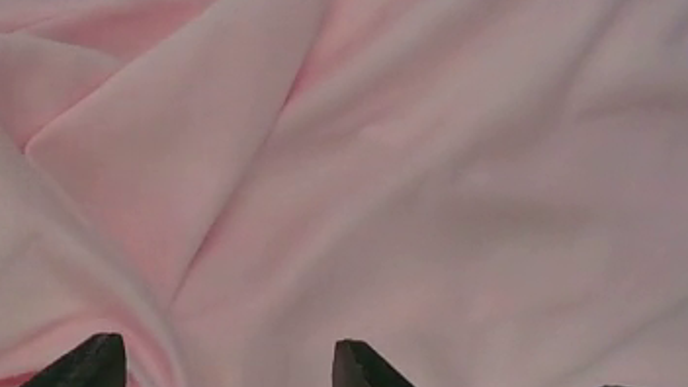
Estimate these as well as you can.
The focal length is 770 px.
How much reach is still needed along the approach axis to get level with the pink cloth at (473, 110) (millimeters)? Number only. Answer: 183
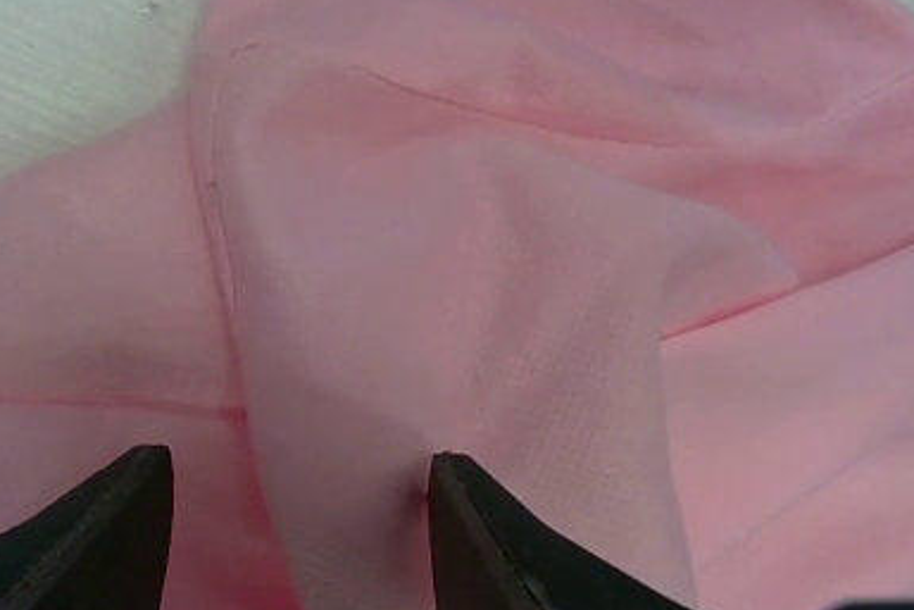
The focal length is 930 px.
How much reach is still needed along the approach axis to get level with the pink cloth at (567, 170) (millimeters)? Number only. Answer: 62
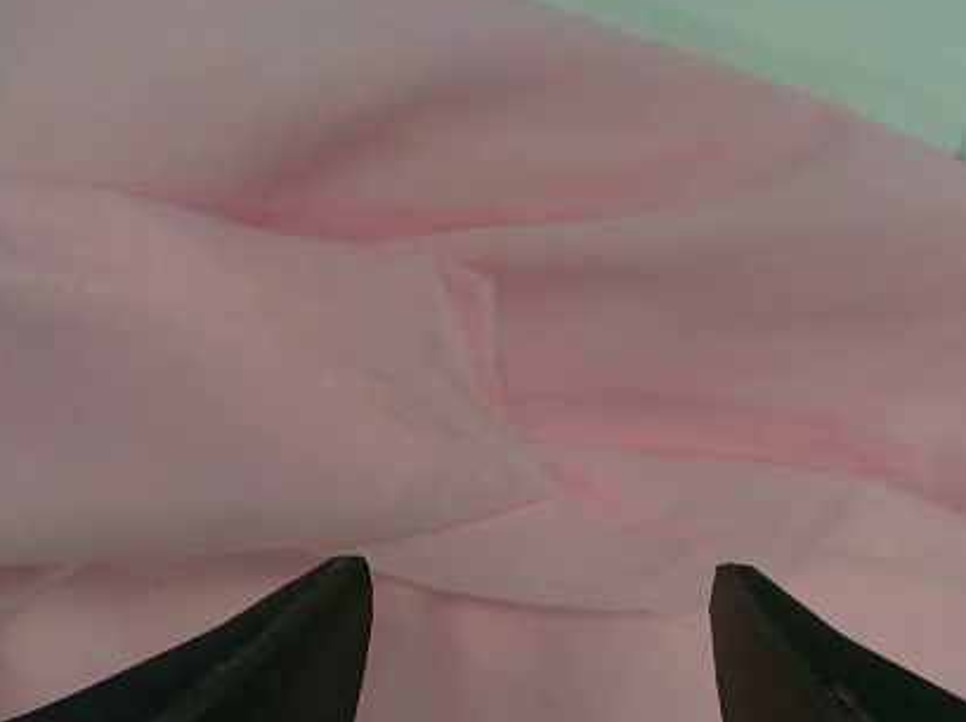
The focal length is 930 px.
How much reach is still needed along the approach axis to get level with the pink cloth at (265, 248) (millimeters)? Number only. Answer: 66
